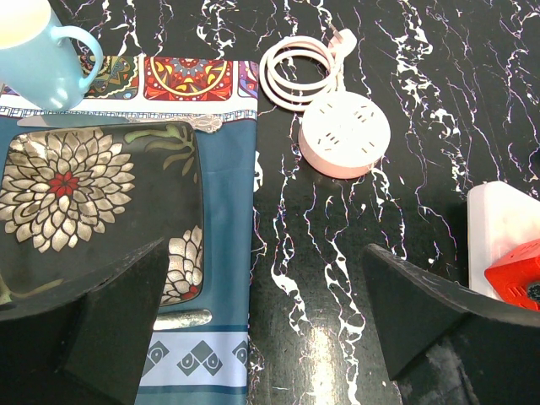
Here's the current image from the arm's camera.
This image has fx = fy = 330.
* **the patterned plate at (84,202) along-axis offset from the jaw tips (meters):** 0.135
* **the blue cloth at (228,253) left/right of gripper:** left
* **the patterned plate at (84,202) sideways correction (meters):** left 0.190
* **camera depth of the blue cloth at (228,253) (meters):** 0.327
